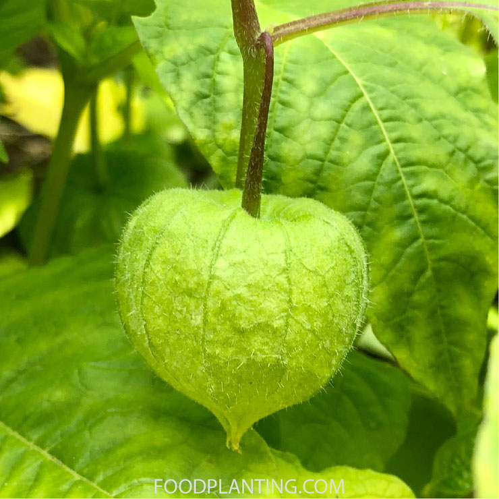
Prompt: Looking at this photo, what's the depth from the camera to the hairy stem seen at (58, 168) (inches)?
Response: Around 7.1 in

